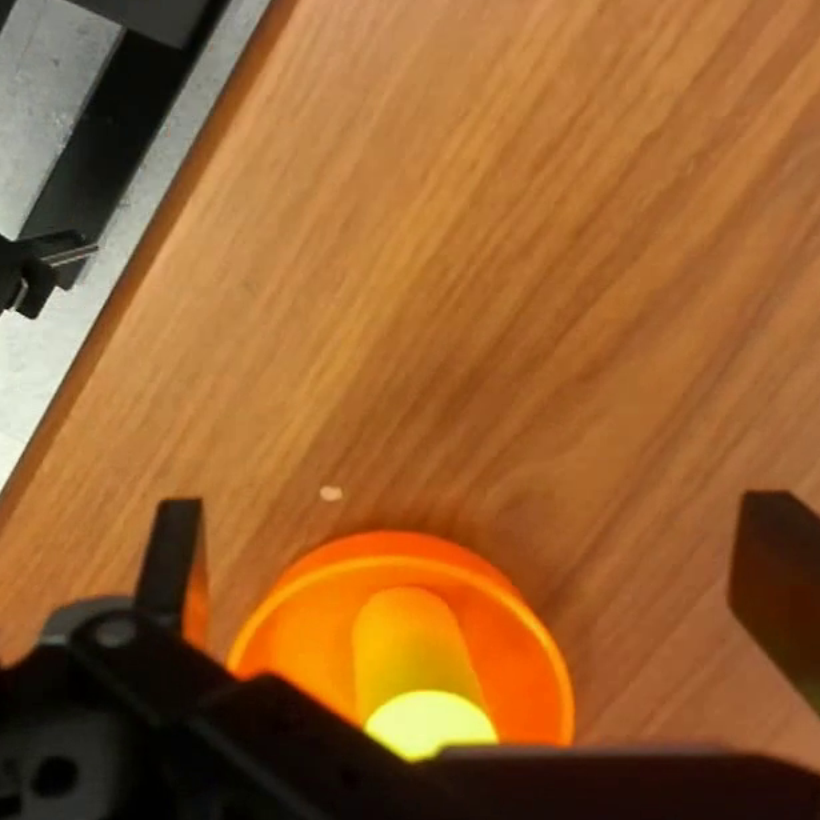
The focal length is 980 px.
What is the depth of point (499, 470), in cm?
26.0
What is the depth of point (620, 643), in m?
0.272
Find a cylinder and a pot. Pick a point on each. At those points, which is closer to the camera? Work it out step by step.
Cylinder: at (420, 672), depth ≈ 20.4 cm
Pot: at (299, 612), depth ≈ 27.2 cm
Compare the depths: 20.4 < 27.2
Answer: cylinder
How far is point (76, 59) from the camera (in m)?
0.970
